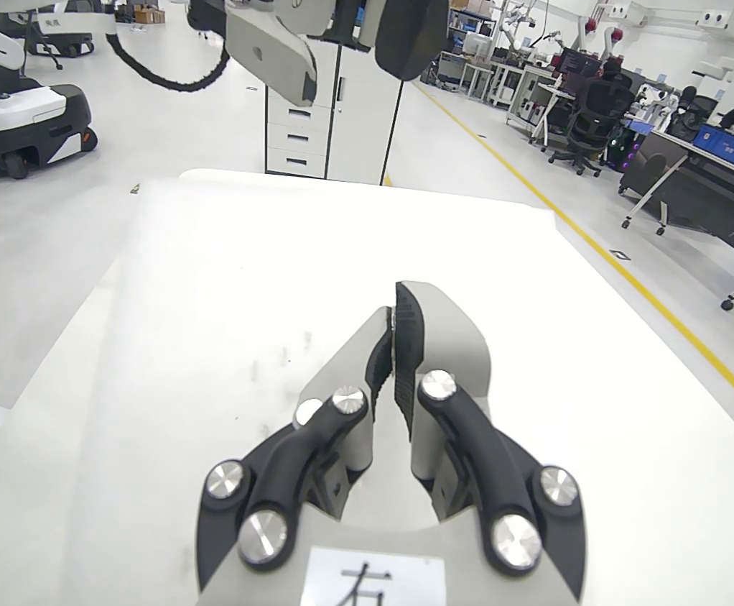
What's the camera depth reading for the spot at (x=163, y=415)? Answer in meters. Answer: about 0.23 m
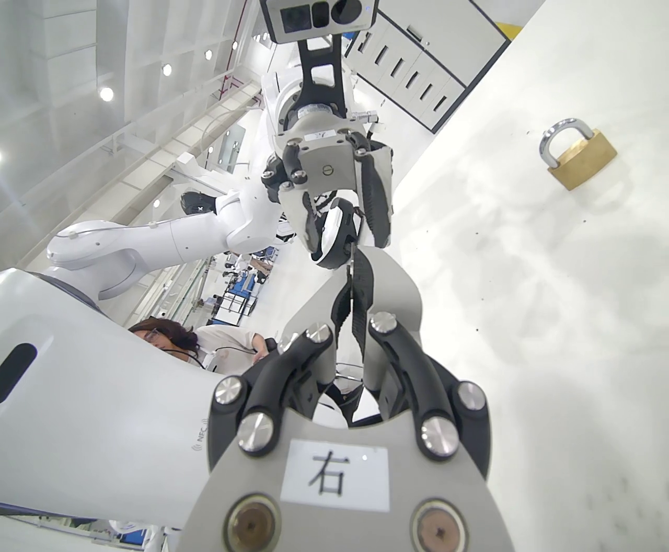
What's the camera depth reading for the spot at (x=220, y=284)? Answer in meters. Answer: about 4.68 m
